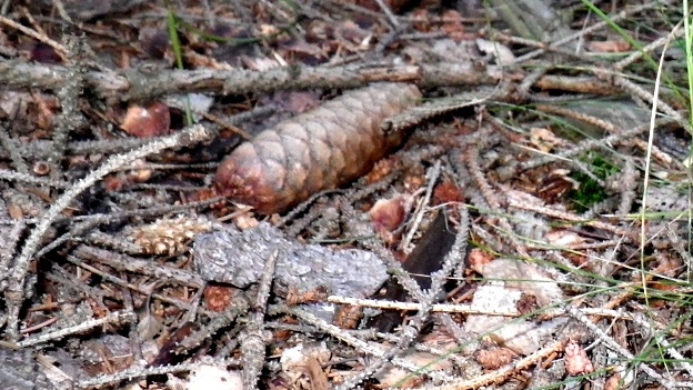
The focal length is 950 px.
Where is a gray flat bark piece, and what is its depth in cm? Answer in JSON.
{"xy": [290, 265], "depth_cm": 39.2}
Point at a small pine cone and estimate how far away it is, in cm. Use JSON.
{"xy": [314, 149], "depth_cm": 43.0}
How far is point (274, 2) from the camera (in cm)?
59.3
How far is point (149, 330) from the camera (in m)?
0.366
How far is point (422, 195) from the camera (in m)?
0.444
